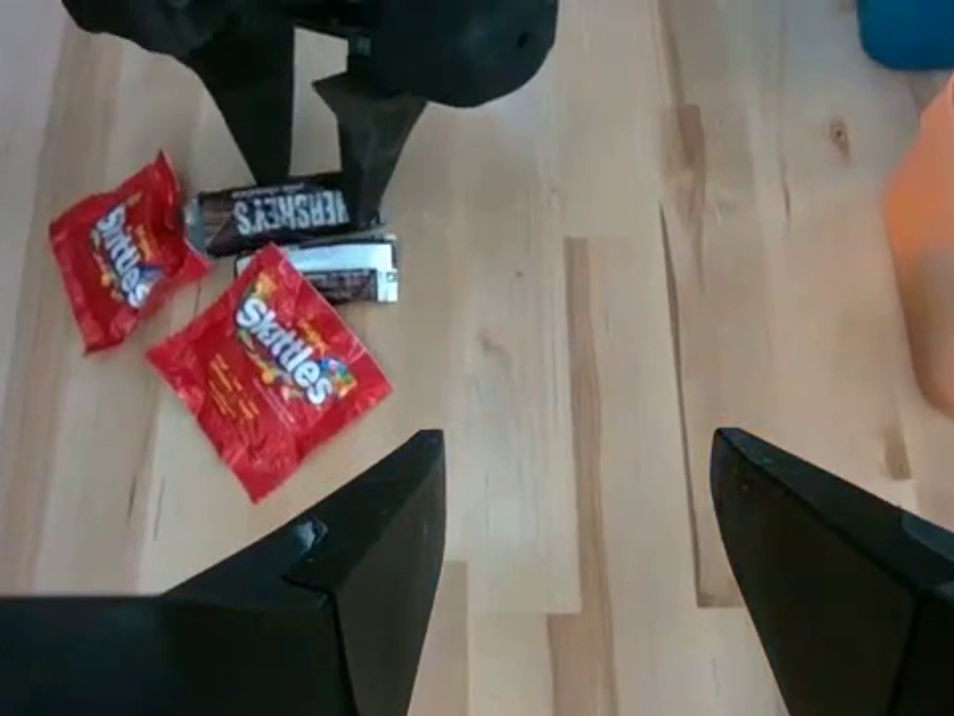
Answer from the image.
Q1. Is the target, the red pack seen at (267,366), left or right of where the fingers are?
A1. left

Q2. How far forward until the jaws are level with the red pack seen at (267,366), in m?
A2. around 0.154 meters

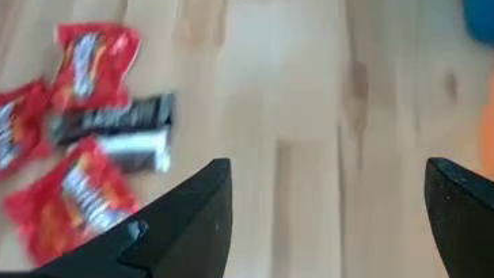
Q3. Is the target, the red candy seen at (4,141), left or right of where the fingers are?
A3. left

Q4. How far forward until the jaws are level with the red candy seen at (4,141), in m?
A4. around 0.177 meters

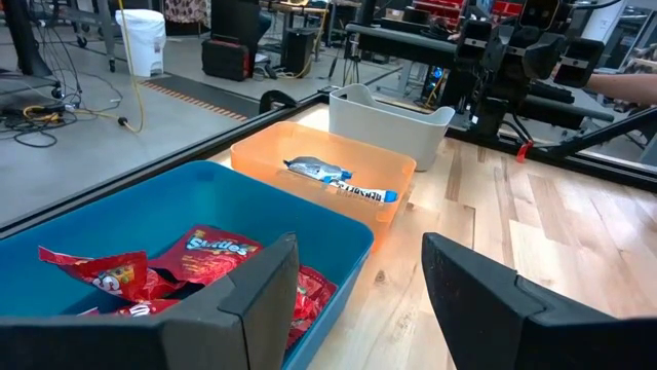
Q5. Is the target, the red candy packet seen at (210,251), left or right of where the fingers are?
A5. left

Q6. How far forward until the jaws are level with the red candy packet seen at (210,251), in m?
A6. around 0.147 meters

